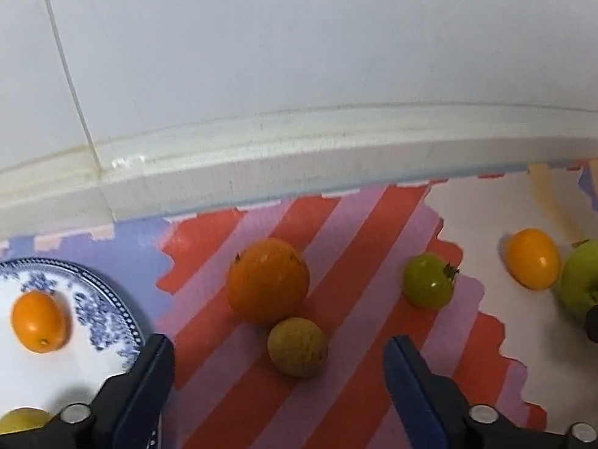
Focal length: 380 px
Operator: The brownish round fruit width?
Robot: Around 2.6 centimeters.
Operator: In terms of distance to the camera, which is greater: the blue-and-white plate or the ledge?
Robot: The ledge.
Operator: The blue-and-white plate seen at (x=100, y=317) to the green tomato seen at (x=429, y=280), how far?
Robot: Around 16.3 centimeters.
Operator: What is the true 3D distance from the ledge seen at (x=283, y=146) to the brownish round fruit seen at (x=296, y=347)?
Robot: Around 11.6 centimeters.
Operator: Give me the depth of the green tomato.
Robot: Around 16.8 centimeters.
